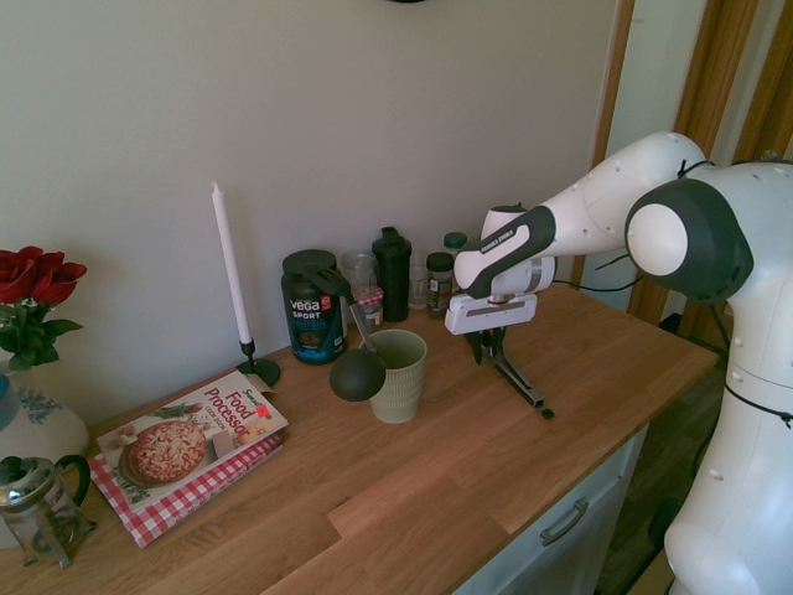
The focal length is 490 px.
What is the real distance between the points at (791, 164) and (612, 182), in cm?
16.0
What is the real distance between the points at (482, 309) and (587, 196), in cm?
40.9
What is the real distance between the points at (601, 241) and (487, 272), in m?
0.191
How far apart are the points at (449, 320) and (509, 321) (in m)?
0.136
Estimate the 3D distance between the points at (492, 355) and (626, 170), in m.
0.592
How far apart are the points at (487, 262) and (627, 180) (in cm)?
26.1
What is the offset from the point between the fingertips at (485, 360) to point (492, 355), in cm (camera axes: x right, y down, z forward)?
1.6, -1.1, 0.1
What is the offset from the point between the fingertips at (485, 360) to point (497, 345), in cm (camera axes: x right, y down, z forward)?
2.2, -3.5, -2.4
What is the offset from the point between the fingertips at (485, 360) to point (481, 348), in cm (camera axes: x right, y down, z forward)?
-1.4, -2.8, -3.6
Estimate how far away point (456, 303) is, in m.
0.957
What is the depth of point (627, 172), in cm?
54.1
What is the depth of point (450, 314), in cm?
97.2
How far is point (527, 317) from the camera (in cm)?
102.8
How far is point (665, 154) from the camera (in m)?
0.517
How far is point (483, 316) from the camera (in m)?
0.983
